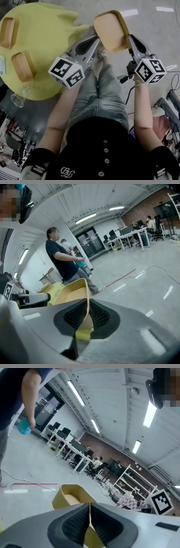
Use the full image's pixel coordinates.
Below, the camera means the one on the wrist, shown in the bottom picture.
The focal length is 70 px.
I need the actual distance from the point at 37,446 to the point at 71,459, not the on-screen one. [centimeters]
224.7 centimeters

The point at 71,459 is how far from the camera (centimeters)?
440.3 centimeters

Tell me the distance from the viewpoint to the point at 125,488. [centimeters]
368.1 centimeters

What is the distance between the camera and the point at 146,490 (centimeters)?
311.2 centimeters

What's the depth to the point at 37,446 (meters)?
2.373 meters

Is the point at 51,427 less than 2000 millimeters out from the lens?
No

